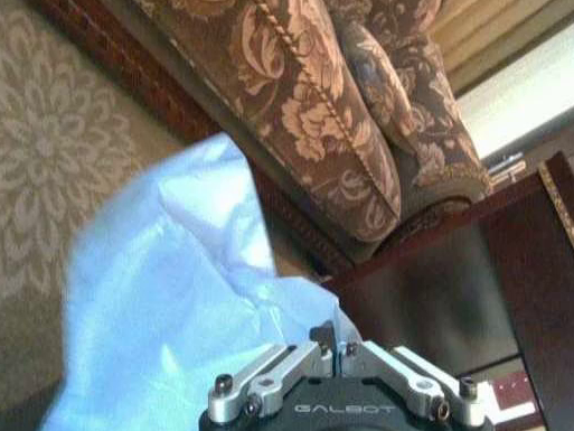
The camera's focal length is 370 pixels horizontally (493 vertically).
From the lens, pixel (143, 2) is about 63.8 cm away.
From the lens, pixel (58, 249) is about 68.8 cm away.
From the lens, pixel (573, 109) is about 209.6 cm away.
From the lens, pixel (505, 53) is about 272.8 cm away.
